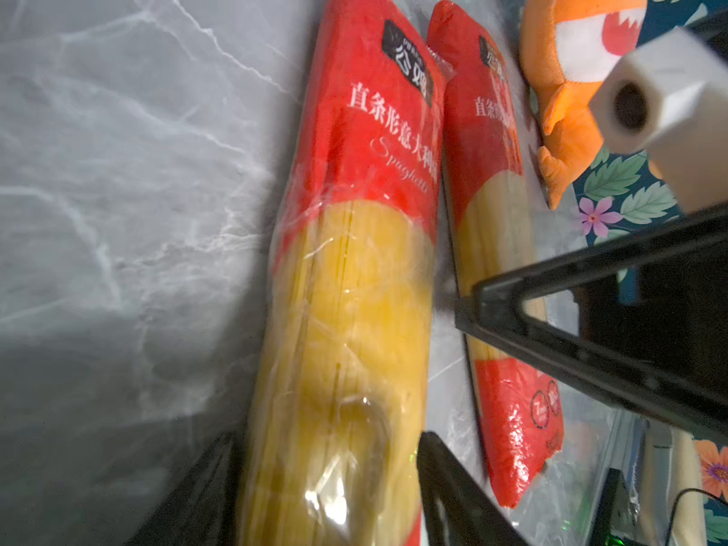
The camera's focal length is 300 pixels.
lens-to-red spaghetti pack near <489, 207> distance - 7.3 inches
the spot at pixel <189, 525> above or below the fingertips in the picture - below
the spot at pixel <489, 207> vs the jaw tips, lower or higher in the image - higher
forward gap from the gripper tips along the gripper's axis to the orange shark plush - 11.2 inches
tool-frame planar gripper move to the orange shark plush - 9.3 inches right / 5.9 inches up
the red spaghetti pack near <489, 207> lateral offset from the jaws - 3.9 inches right
